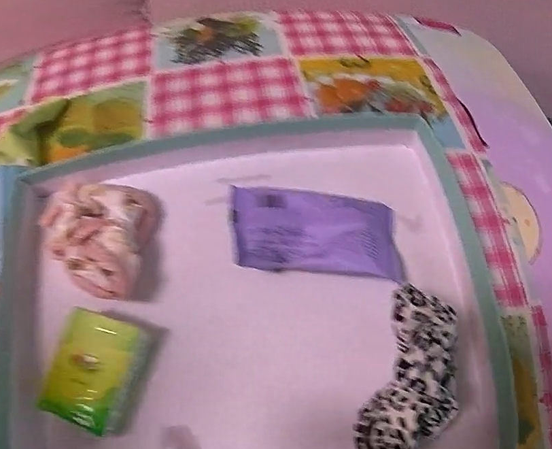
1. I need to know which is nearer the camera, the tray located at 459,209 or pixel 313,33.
tray located at 459,209
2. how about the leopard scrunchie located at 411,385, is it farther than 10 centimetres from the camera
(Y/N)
Y
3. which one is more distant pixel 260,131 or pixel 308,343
pixel 260,131
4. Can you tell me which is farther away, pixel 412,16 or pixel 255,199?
pixel 412,16
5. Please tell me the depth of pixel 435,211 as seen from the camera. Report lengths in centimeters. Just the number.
27.6
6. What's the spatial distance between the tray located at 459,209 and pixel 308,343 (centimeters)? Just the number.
12.9
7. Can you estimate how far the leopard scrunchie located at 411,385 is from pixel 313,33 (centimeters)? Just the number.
33.8
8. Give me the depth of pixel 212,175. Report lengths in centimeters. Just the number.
28.8
